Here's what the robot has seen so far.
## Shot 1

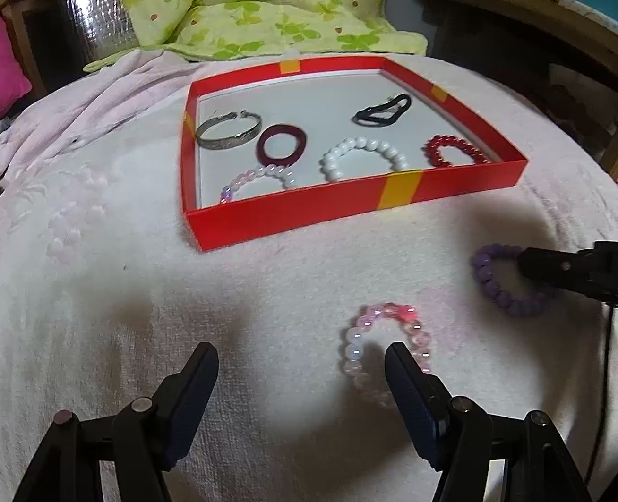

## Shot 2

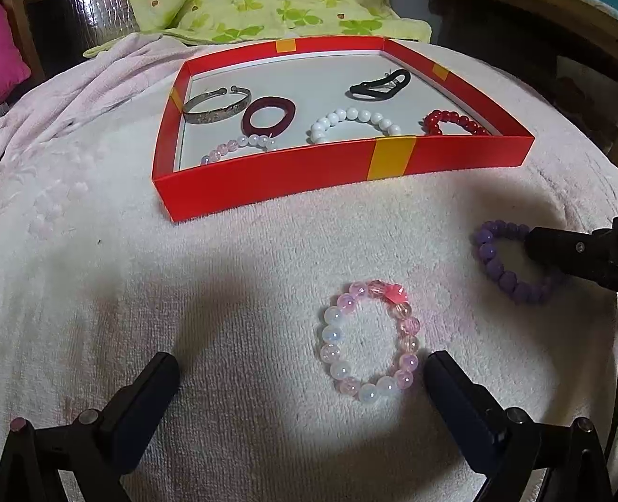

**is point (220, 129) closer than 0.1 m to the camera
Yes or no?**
No.

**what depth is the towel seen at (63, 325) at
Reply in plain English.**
I'd say 0.112 m.

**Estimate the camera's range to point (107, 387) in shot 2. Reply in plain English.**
It's roughly 0.095 m from the lens.

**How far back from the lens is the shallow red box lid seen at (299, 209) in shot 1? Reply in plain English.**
Somewhere near 0.163 m.

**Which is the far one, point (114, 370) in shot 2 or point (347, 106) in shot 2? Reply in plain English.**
The more distant is point (347, 106) in shot 2.

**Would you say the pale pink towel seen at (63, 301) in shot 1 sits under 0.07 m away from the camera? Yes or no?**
No.

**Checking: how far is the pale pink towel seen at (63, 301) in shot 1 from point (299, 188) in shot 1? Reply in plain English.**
Straight line: 0.178 m.

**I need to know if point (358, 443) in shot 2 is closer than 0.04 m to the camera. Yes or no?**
No.

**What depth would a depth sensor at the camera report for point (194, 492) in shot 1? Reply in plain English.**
Approximately 0.086 m.

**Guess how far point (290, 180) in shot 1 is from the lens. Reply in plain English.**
About 0.193 m from the camera.

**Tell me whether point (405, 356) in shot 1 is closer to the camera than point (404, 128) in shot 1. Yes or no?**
Yes.

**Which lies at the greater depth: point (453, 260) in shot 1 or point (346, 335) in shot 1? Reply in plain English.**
That would be point (453, 260) in shot 1.

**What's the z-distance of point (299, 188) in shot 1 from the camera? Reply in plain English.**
0.152 m.

